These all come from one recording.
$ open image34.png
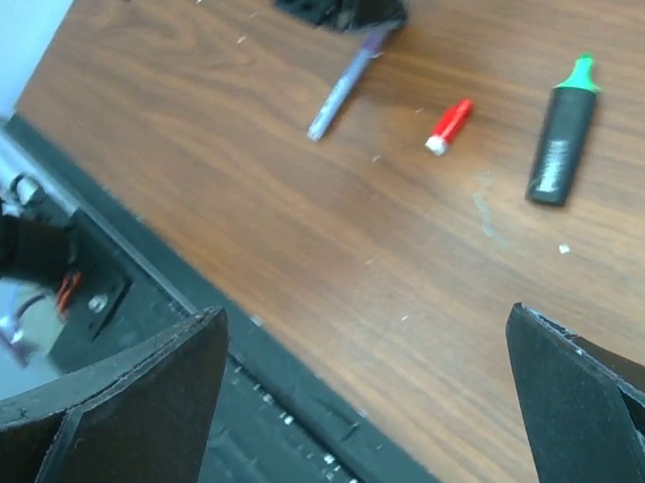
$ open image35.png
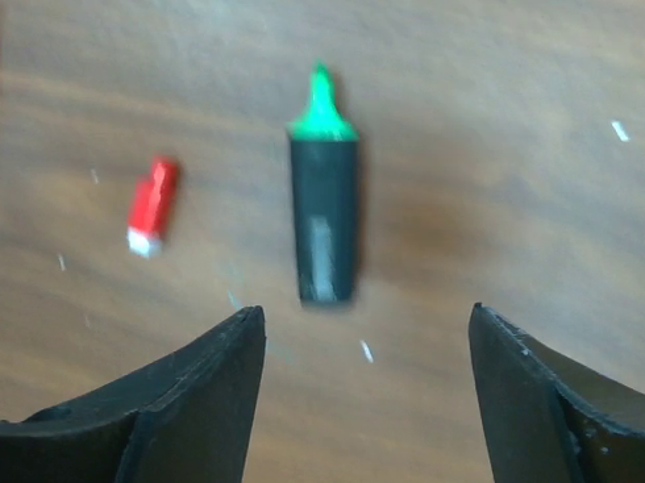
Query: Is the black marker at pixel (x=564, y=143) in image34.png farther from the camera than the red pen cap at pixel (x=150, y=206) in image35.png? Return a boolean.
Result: True
